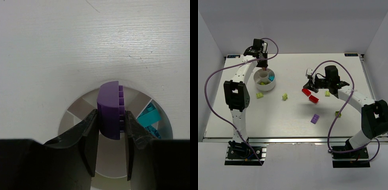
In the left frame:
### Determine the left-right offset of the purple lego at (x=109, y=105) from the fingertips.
Left by 0.002 m.

